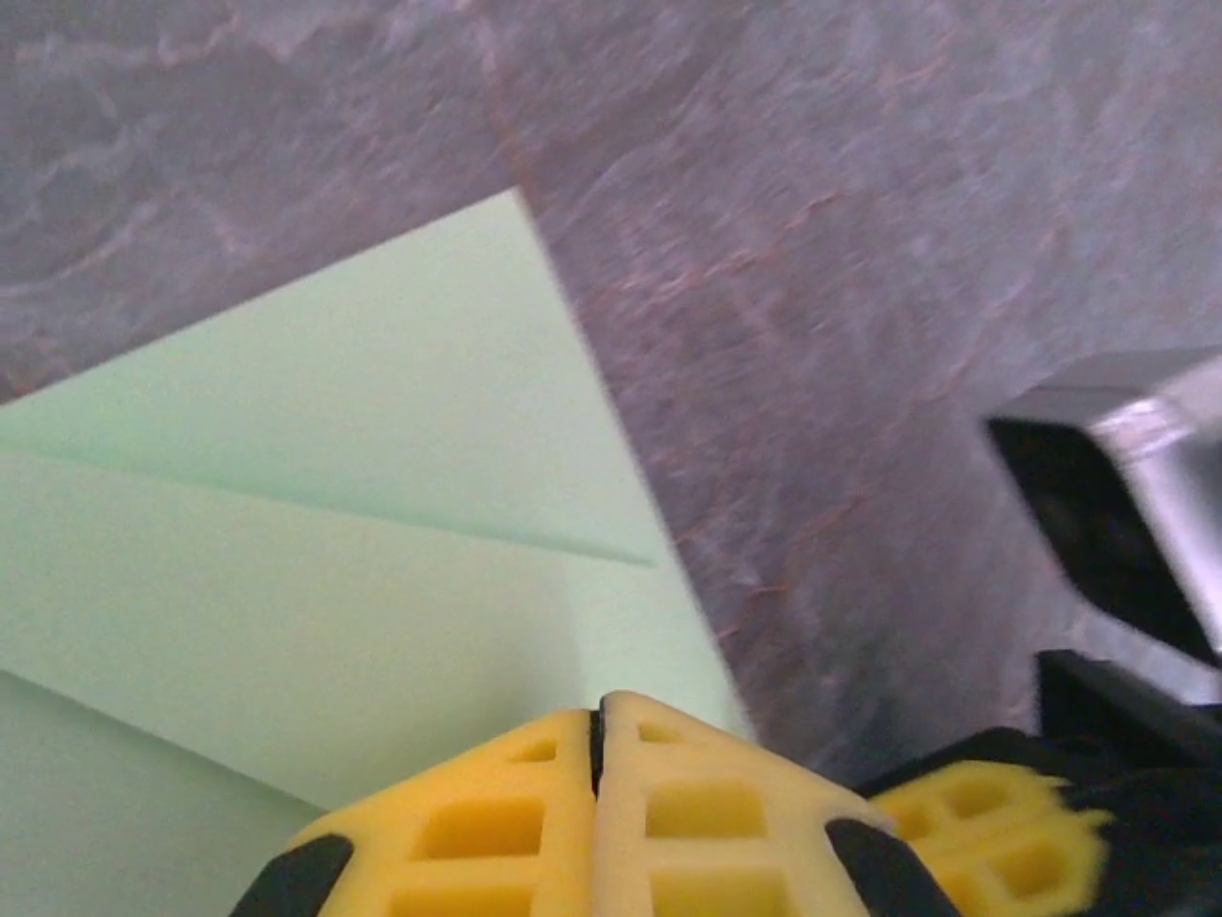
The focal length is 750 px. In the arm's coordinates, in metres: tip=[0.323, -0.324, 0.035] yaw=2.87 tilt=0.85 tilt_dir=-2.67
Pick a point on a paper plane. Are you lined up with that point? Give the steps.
Paper plane: at (346, 537)
Going straight down, the gripper lands at: (531, 710)
Gap right in the image ≈ -0.027 m
Gap up in the image ≈ 0.026 m
Image right, in the arm's axes = (cos(yaw), sin(yaw)) = (cos(2.87), sin(2.87)) = (-0.963, 0.268)
Image up, in the arm's axes = (-sin(yaw), cos(yaw)) = (-0.268, -0.963)
Move = gap right × image right + gap up × image up = -0.027 × (-0.963, 0.268) + 0.026 × (-0.268, -0.963) = (0.019, -0.032) m
Target = tip + move = (0.323, -0.324) + (0.019, -0.032) = (0.342, -0.356) m
Length of the move = √(0.019² + (-0.032)²) = 0.037 m
Lined up (within 0.02 m)? 0.037 ≥ 0.02, so no
